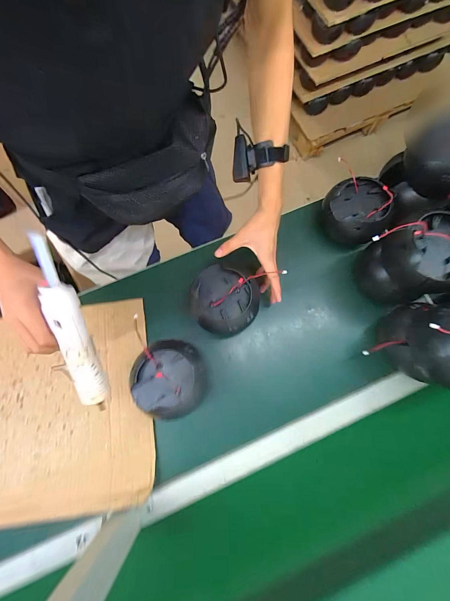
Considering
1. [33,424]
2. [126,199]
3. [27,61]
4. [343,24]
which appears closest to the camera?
[27,61]

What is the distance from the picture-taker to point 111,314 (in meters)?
0.549

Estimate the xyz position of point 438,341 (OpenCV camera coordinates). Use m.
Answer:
(0.305, 0.059, 0.390)

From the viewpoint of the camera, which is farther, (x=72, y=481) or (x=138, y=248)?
(x=138, y=248)

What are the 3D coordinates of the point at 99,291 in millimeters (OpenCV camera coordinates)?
(-245, -17, 532)

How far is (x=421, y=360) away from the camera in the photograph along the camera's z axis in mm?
415

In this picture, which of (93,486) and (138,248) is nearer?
(93,486)

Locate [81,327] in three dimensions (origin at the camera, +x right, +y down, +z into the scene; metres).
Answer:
(-0.184, 0.035, 0.350)

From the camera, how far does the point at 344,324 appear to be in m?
0.555

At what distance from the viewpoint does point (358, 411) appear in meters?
0.508

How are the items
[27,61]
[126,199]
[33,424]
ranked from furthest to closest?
[33,424] > [126,199] > [27,61]

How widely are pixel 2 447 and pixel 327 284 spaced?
69.3cm

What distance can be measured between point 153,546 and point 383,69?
6.589 feet

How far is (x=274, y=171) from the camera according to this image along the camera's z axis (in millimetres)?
440

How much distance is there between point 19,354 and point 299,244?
60.4 centimetres

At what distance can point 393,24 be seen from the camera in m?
1.129

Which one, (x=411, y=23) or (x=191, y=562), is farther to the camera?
(x=411, y=23)

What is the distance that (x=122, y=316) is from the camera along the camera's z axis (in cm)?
55.4

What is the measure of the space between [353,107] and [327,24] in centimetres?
45.8

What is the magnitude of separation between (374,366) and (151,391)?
42.0 centimetres

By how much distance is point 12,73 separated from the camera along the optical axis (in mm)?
222

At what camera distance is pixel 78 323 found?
34.6 cm

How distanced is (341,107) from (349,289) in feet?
4.263
